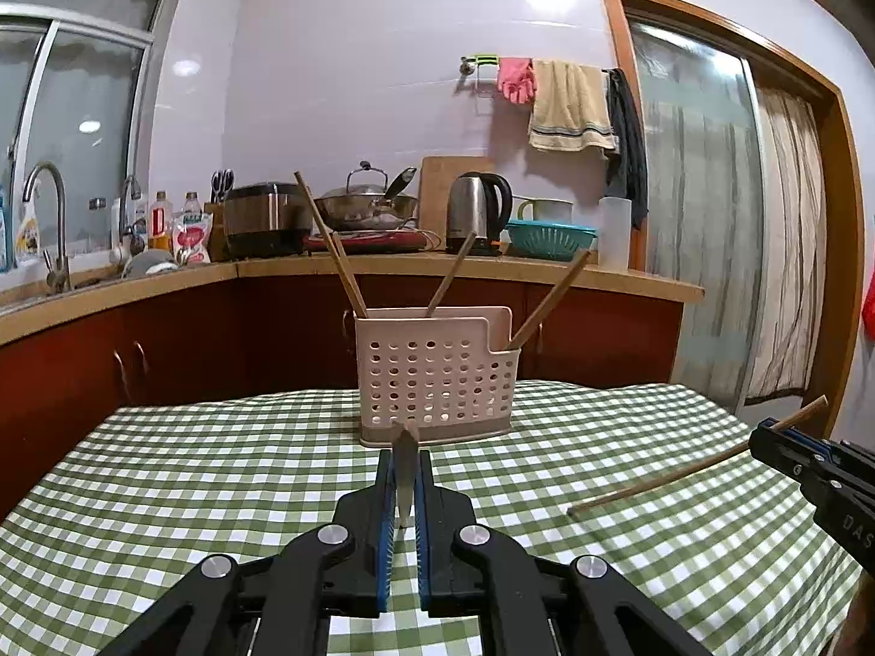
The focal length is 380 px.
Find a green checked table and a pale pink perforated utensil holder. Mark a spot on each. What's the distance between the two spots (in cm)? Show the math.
Green checked table: at (163, 495), depth ~ 30.2 cm
Pale pink perforated utensil holder: at (436, 379), depth ~ 39.7 cm
Gap across the image ~ 29.7 cm
Depth gap = 39.7 - 30.2 = 9.5 cm
Distance = sqrt(gap across the image**2 + depth gap**2) = sqrt(29.7**2 + 9.5**2) = 31.2 cm
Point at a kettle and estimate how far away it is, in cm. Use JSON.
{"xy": [475, 213], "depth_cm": 89.2}
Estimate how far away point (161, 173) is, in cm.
107.3
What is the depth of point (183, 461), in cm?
35.8
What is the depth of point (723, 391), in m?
1.33
